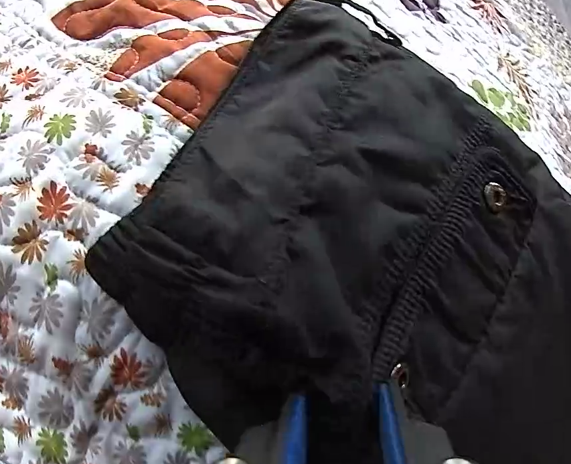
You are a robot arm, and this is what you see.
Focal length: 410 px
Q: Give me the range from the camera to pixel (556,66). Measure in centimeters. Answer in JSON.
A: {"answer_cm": 43}
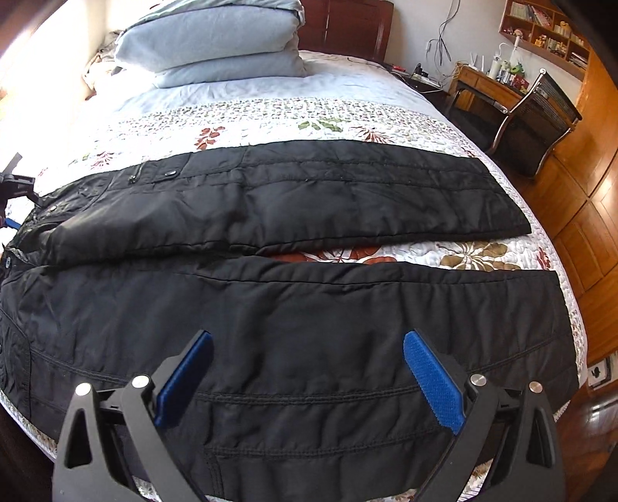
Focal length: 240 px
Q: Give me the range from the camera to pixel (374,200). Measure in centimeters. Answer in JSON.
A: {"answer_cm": 26}
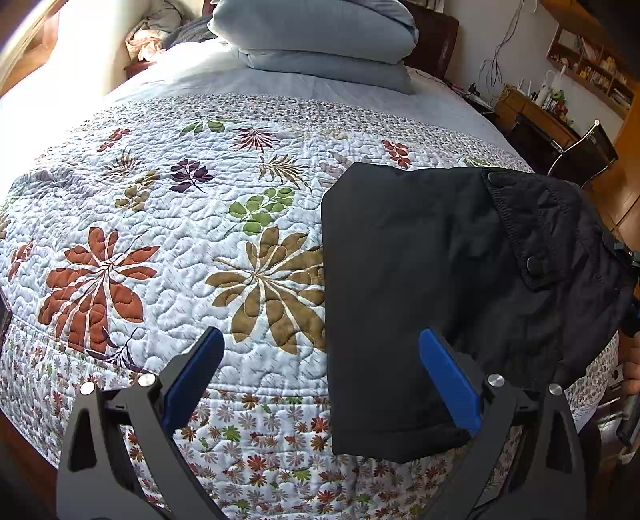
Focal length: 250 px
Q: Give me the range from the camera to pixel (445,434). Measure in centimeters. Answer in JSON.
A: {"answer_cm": 12}
